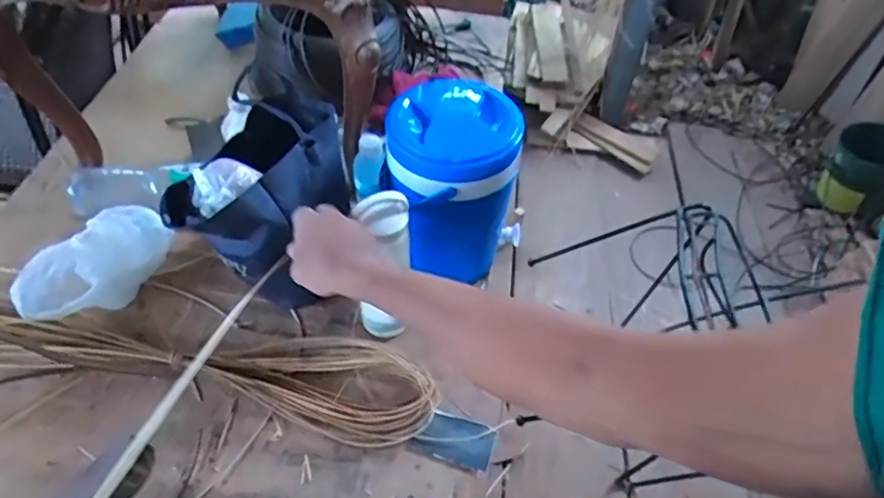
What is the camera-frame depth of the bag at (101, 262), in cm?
79.1
